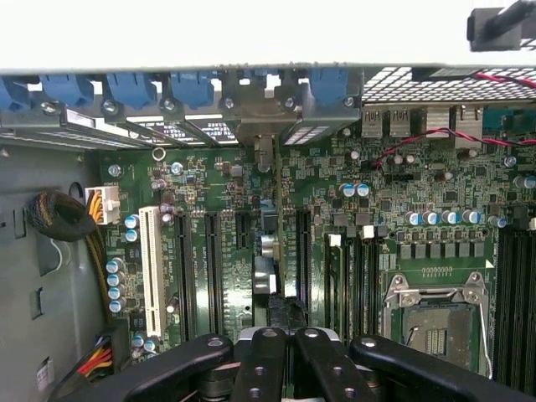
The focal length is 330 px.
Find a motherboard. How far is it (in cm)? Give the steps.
Location: (373, 230)
Endpoints: (105, 227), (500, 245)
Span in the image = sqrt((500 - 105)**2 + (245 - 227)**2) = 395 px
Physical span ~ 27.5 cm
Distance = focal length * physical span / span in the image = 330 * 27.5 / 395 = 23.0 cm
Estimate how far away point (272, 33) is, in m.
0.071
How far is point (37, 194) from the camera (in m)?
0.169
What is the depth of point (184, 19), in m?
0.070
